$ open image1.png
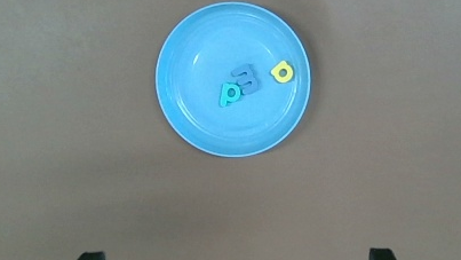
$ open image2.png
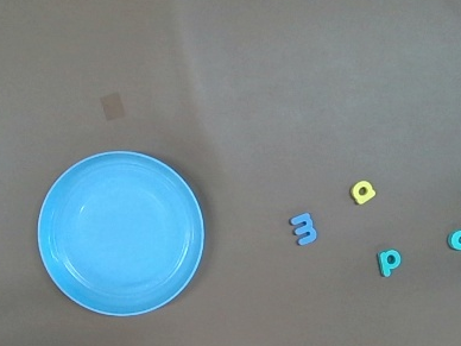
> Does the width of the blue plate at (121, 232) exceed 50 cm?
no
